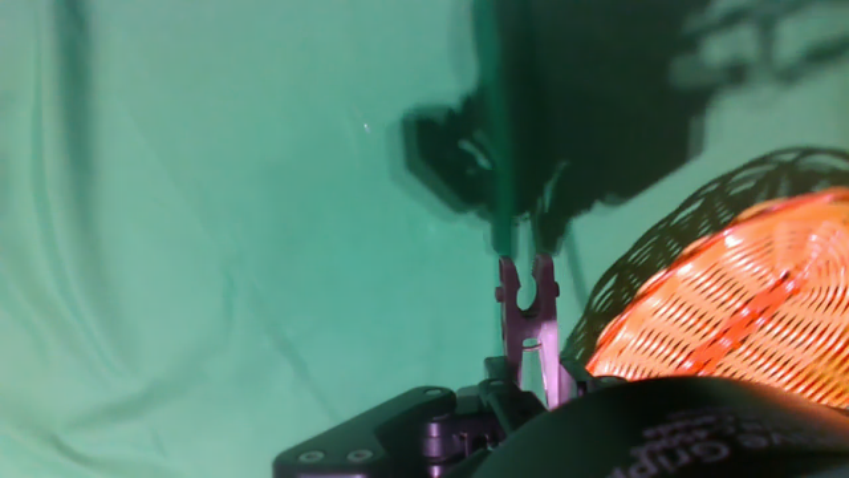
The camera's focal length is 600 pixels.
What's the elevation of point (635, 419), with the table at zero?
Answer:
21.2 centimeters
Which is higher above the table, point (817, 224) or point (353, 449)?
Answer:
point (353, 449)
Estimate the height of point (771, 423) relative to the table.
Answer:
21.5 centimeters
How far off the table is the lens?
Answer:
28.3 centimeters
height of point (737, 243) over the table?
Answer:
1.6 centimeters
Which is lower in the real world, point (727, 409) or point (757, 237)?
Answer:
point (757, 237)
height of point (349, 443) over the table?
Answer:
19.1 centimeters
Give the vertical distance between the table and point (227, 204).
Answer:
0.0 centimeters
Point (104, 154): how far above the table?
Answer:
0.0 centimeters
